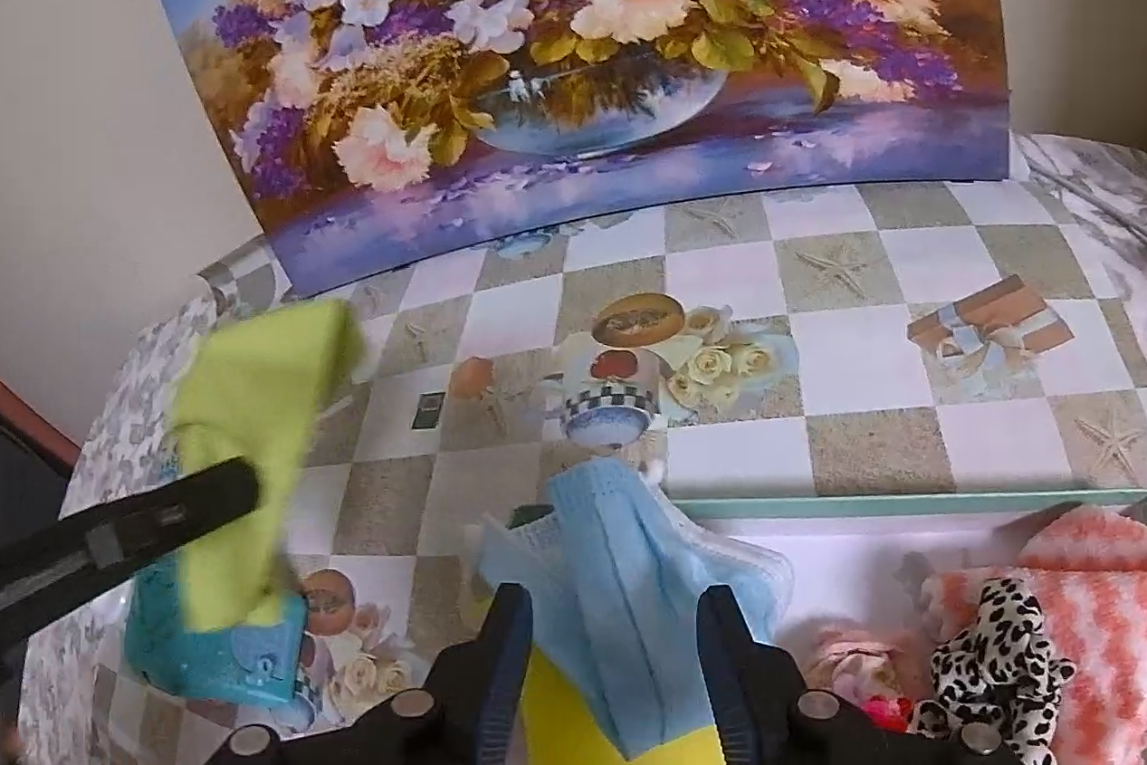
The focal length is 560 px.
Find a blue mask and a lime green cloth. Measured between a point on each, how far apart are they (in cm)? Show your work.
Blue mask: pixel (616, 568), depth ≈ 14.1 cm
Lime green cloth: pixel (259, 380), depth ≈ 14.9 cm
Offset in the image plane ≈ 12.3 cm
Depth offset = 14.9 − 14.1 = 0.8 cm
Distance = √(offset in the image plane² + depth offset²) = √(12.3² + 0.8²) = 12.3 cm
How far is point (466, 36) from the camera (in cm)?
27.5
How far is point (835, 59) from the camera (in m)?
0.256
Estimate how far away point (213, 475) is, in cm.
13.4
